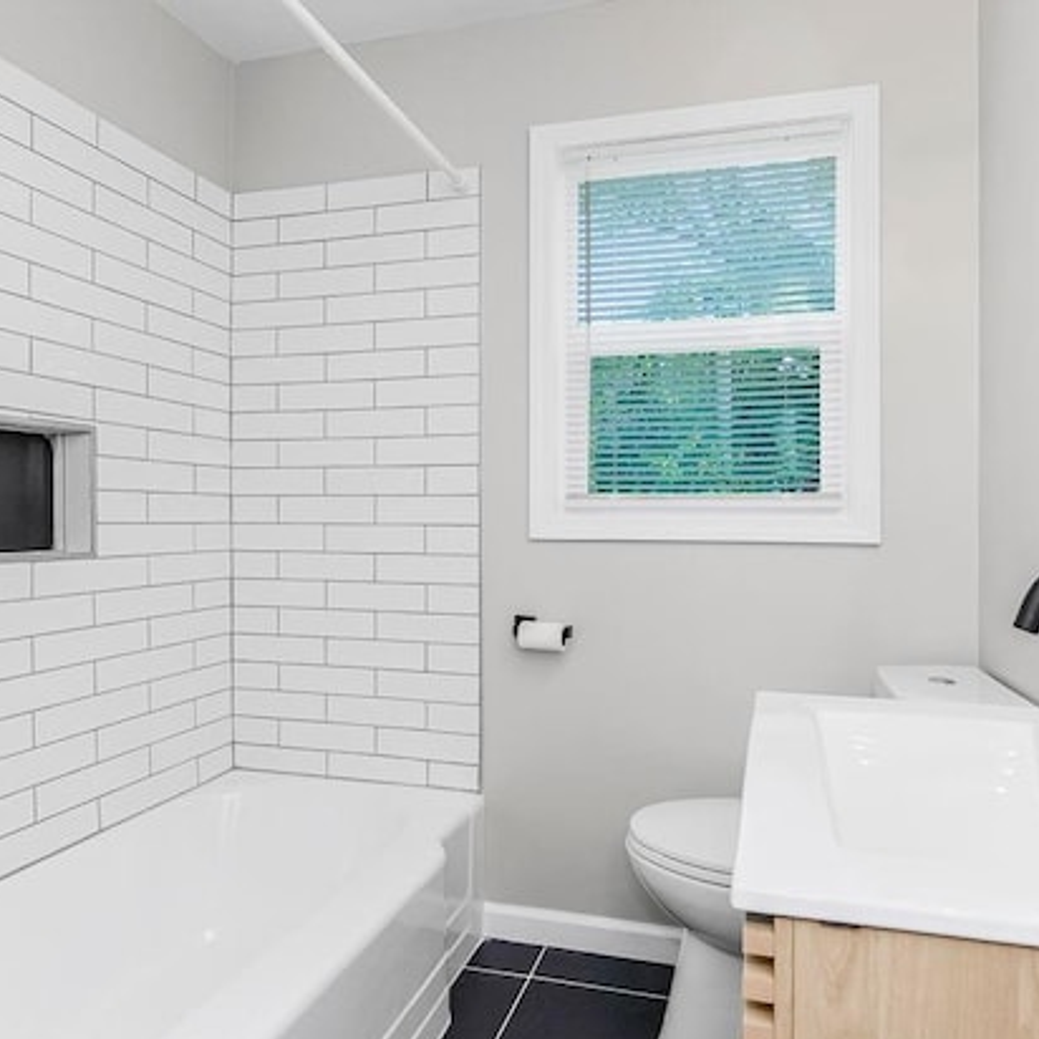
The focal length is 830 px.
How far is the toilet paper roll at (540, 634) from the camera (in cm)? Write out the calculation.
Opposite edges: (514, 634), (571, 638)
Real size ≈ 15.4 cm
Size in the image = √((571 - 514)² + (638 - 634)²) = 57 px
Depth = focal length × real size / size in the image = 830 × 15.4 / 57 = 224.2 cm
